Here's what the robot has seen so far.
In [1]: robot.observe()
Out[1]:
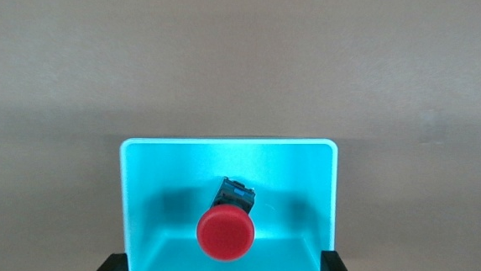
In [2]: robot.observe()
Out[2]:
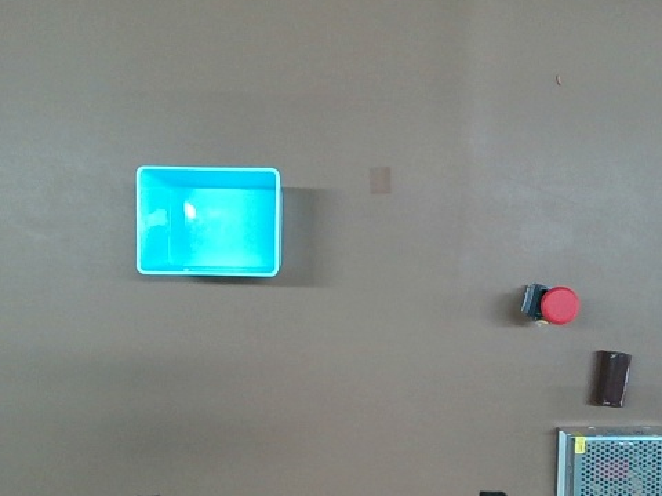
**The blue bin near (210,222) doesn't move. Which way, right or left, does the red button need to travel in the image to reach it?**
left

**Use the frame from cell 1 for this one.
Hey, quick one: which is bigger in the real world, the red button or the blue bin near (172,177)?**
blue bin

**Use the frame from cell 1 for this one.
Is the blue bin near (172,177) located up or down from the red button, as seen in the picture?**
up

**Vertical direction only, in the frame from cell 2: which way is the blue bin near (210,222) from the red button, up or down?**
up

